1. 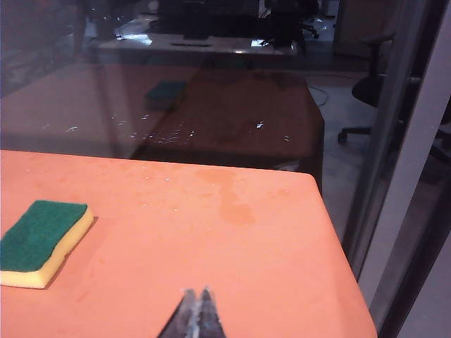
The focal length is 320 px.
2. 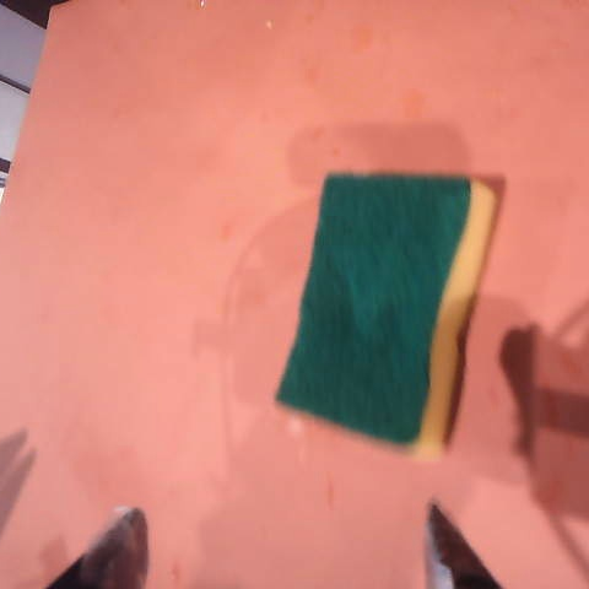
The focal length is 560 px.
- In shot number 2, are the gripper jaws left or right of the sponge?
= left
